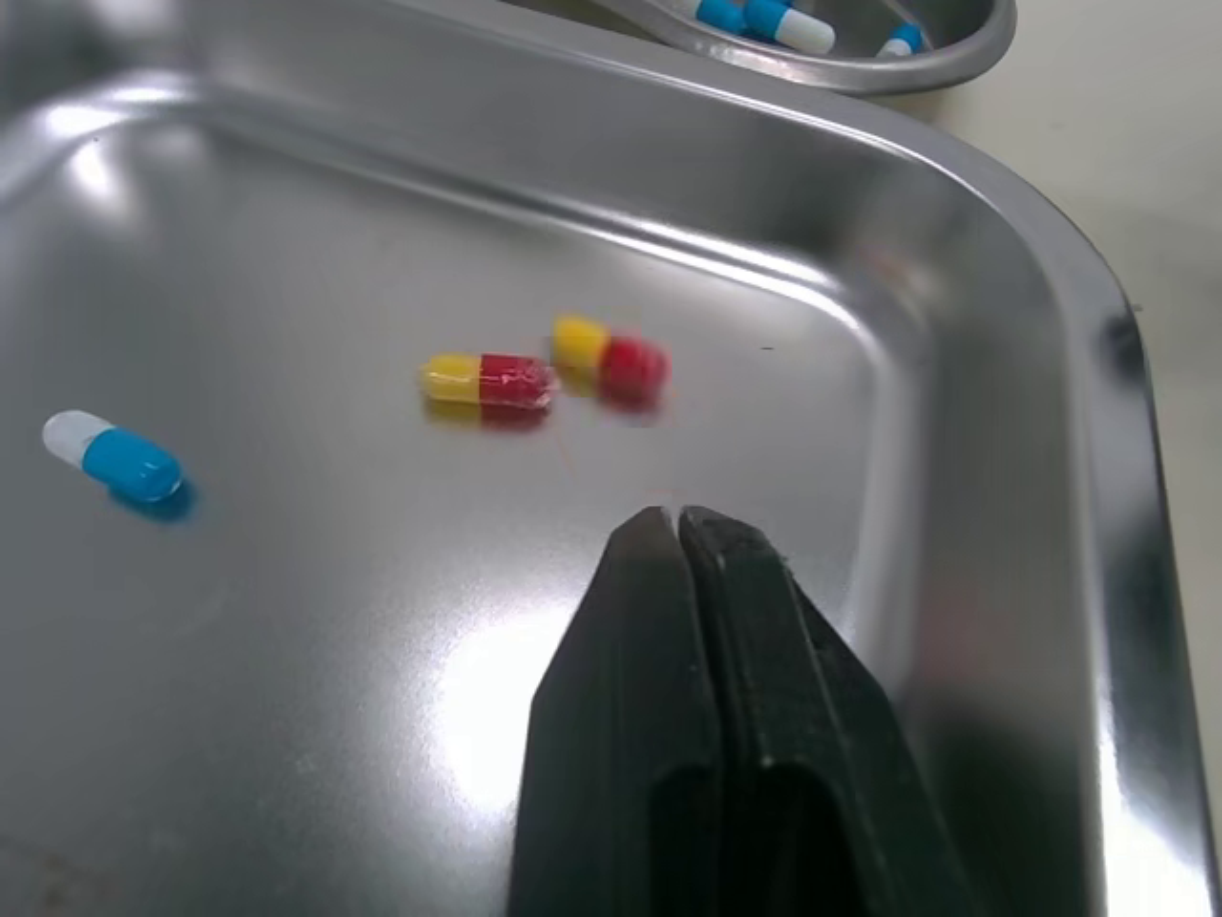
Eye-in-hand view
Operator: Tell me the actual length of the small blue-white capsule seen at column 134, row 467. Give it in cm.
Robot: 2.1cm
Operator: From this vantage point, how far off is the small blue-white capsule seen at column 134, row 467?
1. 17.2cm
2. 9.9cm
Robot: 2
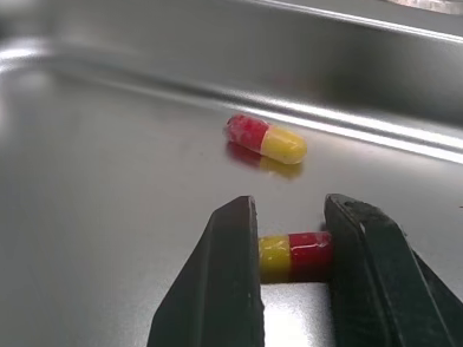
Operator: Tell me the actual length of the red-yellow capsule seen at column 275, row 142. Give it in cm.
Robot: 2.1cm
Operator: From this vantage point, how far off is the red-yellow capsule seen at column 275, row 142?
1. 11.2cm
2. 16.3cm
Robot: 1
